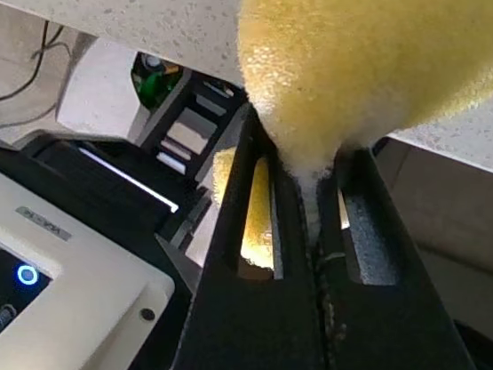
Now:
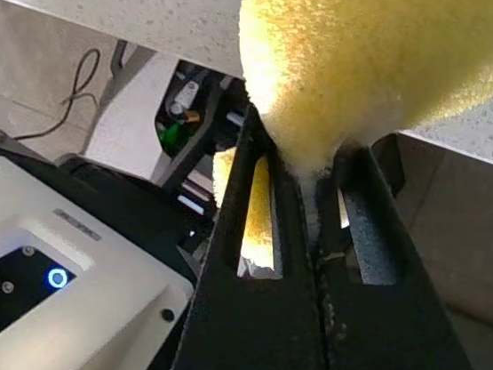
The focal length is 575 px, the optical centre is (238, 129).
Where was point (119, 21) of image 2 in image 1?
[72, 10]
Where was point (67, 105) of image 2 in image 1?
[37, 58]
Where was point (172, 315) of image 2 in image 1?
[153, 314]
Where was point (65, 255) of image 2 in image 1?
[32, 260]
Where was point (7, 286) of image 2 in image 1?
out of view
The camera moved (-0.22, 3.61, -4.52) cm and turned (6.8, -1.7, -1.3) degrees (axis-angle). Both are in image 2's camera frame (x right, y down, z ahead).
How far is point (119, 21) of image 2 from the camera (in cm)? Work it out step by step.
In image 1: (72, 10)
Lens distortion: small
With the camera's turn undone = (72, 10) rotated by (-6.8, 1.7, 1.3) degrees = (95, 77)
Shift in y = 77 - 21 = 56 px
Pixels from centre = 77 - 129 = -52 px
Depth = (focal length × move down - pixels from centre × move ahead) / shift = (575 × 3.61 - (-52) × (-4.52)) / 56 = (2075.75 - 235.04) / 56 = 1840.71 / 56 = 32.9 cm
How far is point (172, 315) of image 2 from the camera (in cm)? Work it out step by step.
In image 1: (153, 314)
Lens distortion: small
With the camera's turn undone = (153, 314) rotated by (-6.8, 1.7, 1.3) degrees = (162, 390)
Shift in y = 390 - 315 = 75 px
Pixels from centre = 390 - 129 = 261 px
Depth = (focal length × move down - pixels from centre × move ahead) / shift = (575 × 3.61 - 261 × (-4.52)) / 75 = (2075.75 - (-1179.72)) / 75 = 3255.47 / 75 = 43.4 cm
